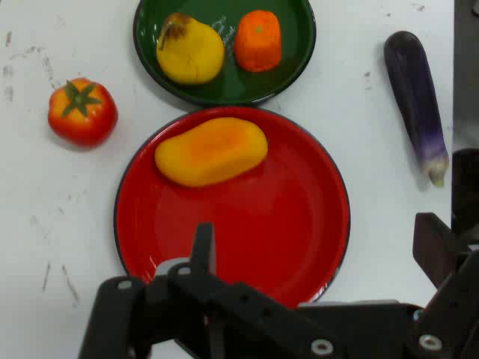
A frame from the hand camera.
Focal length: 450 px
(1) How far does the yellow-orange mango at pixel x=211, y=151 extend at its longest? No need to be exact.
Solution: 12cm
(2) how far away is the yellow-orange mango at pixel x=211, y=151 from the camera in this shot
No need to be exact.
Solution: 47cm
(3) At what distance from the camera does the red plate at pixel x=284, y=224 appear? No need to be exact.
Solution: 50cm
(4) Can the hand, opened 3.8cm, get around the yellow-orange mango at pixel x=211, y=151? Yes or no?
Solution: no
